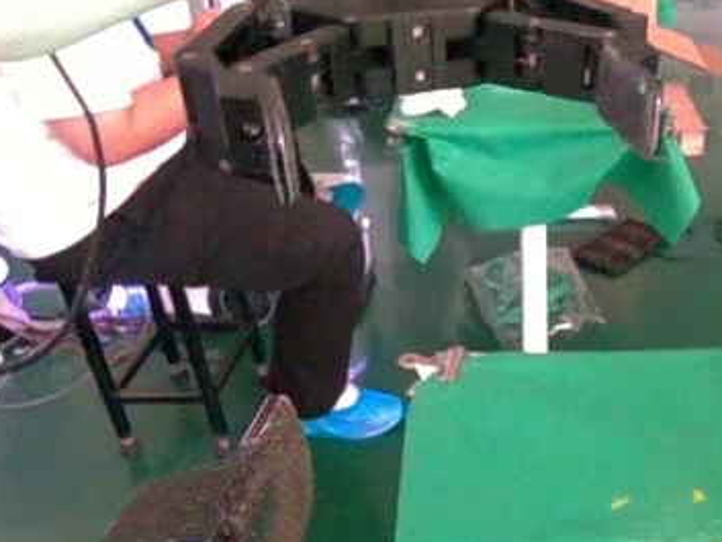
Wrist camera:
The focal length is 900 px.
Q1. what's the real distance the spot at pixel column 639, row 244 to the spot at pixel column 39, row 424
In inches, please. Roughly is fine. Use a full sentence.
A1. The segment joining the spot at pixel column 639, row 244 and the spot at pixel column 39, row 424 has a length of 60 in.

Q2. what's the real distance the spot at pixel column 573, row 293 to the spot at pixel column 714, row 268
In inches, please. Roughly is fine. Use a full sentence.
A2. The segment joining the spot at pixel column 573, row 293 and the spot at pixel column 714, row 268 has a length of 15 in.

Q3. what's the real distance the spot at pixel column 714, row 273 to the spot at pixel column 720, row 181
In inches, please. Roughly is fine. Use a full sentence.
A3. The segment joining the spot at pixel column 714, row 273 and the spot at pixel column 720, row 181 has a length of 21 in.

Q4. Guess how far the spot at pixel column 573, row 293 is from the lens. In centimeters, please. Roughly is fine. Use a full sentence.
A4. Seen from the camera, the spot at pixel column 573, row 293 lies at a depth of 207 cm.

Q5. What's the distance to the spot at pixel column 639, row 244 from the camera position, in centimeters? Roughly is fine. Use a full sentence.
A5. The z-distance from the camera to the spot at pixel column 639, row 244 is 225 cm.

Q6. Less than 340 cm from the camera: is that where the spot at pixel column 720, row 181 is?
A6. yep

